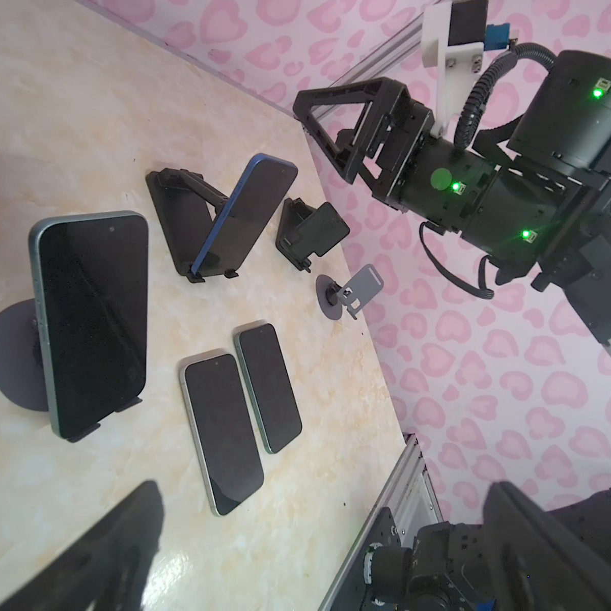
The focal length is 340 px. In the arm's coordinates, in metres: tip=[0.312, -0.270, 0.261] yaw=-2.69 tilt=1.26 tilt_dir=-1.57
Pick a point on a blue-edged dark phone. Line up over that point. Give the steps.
Blue-edged dark phone: pixel (270, 174)
Going straight down, the gripper lands at: (1, 524)
Offset right in the image ≈ 0.061 m
Offset up in the image ≈ 0.270 m
Image right, in the arm's axes = (cos(yaw), sin(yaw)) = (cos(-2.69), sin(-2.69)) = (-0.900, -0.436)
Image up, in the arm's axes = (-sin(yaw), cos(yaw)) = (0.436, -0.900)
Move = offset right × image right + offset up × image up = 0.061 × (-0.900, -0.436) + 0.270 × (0.436, -0.900) = (0.063, -0.270) m
Target = tip + move = (0.312, -0.270) + (0.063, -0.270) = (0.375, -0.540) m
Length of the move = √(0.063² + (-0.270)²) = 0.277 m
Lined up before moving (within 0.02 m)? 0.277 ≥ 0.02, so no
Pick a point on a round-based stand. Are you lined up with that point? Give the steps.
Round-based stand: pixel (11, 344)
Going straight down, the gripper lands at: (1, 524)
Offset right in the image ≈ -0.036 m (as if seen from straight overhead; perspective puts the point's pixel right of the landing spot)
Offset up in the image ≈ 0.104 m
Image right, in the arm's axes = (cos(yaw), sin(yaw)) = (cos(-2.69), sin(-2.69)) = (-0.900, -0.436)
Image up, in the arm's axes = (-sin(yaw), cos(yaw)) = (0.436, -0.900)
Move = offset right × image right + offset up × image up = -0.036 × (-0.900, -0.436) + 0.104 × (0.436, -0.900) = (0.078, -0.078) m
Target = tip + move = (0.312, -0.270) + (0.078, -0.078) = (0.390, -0.348) m
Length of the move = √(0.078² + (-0.078)²) = 0.110 m
Lined up (within 0.02 m)? 0.110 ≥ 0.02, so no
